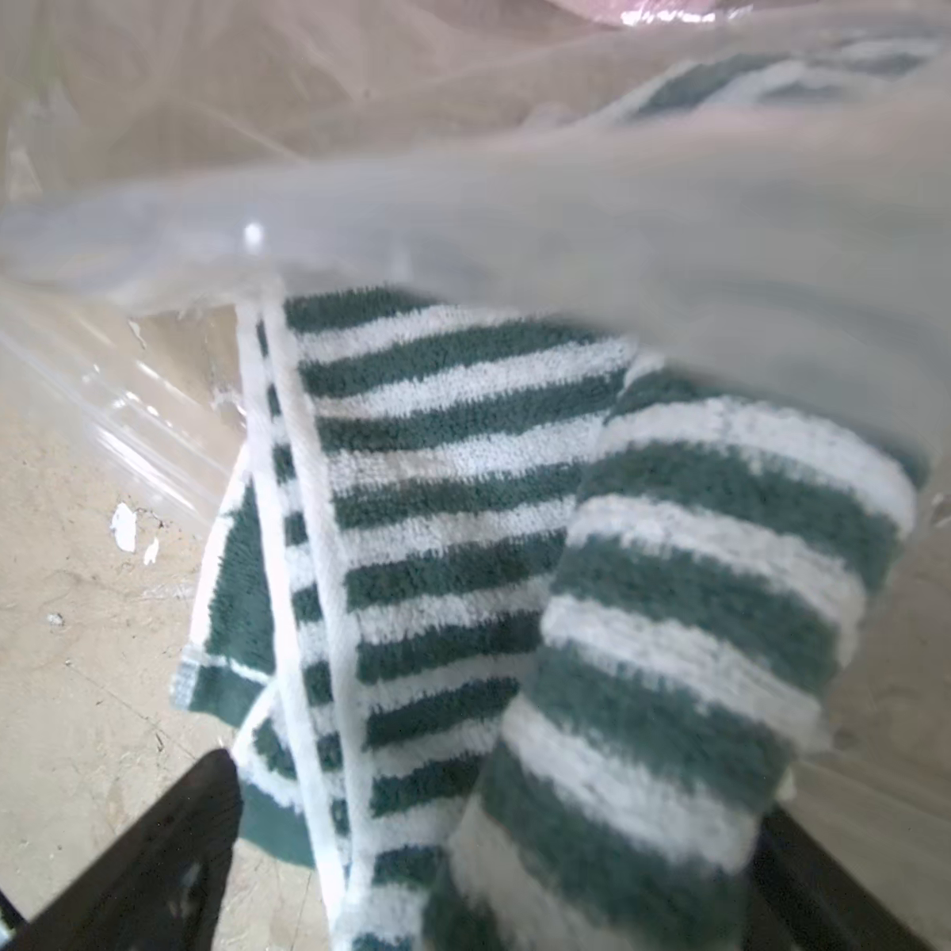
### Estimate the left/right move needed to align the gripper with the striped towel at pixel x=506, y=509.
Looks like 1.1 centimetres right.

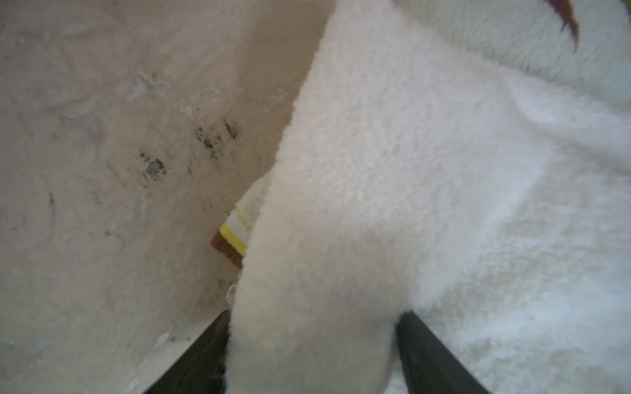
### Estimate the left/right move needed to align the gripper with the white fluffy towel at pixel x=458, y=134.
Looks like 4.9 centimetres right.

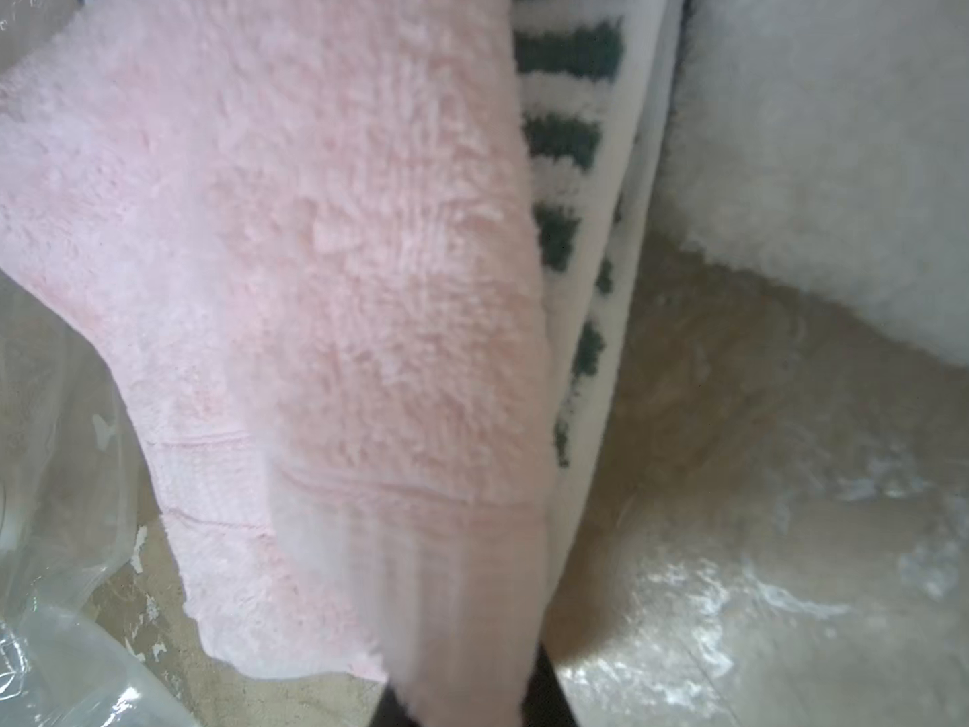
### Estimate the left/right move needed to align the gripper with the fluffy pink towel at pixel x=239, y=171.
Looks like 3.1 centimetres left.

